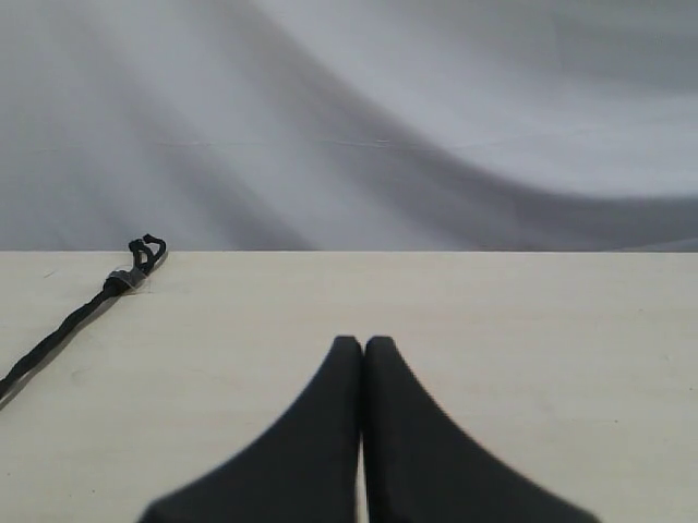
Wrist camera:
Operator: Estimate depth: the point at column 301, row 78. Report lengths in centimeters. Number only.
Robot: 92.4
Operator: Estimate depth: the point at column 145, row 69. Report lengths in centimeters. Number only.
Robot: 95.0
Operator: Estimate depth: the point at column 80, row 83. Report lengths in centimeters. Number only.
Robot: 97.3
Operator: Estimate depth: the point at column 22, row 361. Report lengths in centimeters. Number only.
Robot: 48.6
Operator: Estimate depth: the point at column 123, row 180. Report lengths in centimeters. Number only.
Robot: 103.8
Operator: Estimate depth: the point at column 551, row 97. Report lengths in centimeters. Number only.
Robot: 91.3
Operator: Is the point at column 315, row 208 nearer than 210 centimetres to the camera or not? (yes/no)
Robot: Yes.
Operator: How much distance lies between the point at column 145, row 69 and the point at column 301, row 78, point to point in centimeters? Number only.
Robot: 27.8
